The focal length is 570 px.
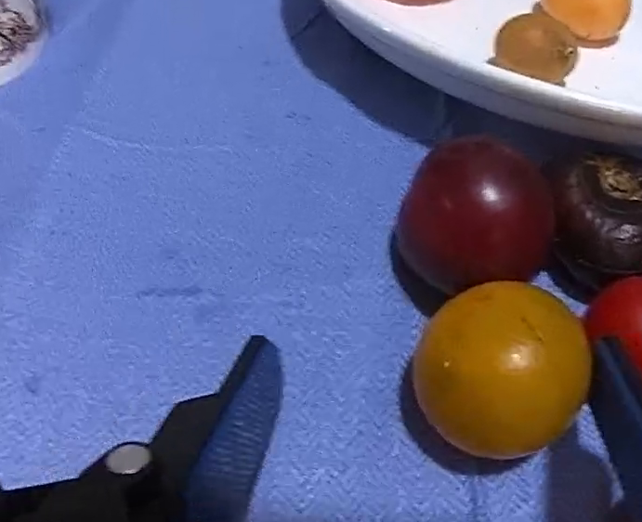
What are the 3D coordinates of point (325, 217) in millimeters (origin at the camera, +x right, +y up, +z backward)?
(1, 12, -165)

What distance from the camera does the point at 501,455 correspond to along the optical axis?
0.107 meters

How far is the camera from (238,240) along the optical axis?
161 mm

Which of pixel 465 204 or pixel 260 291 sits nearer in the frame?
pixel 465 204

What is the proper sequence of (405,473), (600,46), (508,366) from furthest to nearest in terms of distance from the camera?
(600,46) > (405,473) > (508,366)

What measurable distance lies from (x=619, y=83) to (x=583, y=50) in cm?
2.3

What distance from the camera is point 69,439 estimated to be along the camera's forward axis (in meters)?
0.127

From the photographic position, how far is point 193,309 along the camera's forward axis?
0.487 ft

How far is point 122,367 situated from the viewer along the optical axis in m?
0.139

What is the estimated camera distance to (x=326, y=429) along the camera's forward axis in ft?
0.423

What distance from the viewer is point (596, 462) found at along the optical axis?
0.391 feet

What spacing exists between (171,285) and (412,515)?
85mm

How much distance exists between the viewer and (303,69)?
20.7 cm

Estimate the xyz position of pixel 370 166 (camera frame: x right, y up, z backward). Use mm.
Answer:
(15, 29, -176)

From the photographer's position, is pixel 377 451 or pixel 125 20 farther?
pixel 125 20

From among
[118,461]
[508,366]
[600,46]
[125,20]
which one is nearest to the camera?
[118,461]

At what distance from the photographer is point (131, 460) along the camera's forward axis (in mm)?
79

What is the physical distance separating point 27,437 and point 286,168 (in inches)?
4.34

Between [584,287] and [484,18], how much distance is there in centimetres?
13.2

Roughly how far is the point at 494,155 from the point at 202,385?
9.0 cm

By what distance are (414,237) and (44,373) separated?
0.103 m

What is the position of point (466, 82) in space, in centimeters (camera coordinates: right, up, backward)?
(4.1, 5.1, -15.3)

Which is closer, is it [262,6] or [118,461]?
[118,461]
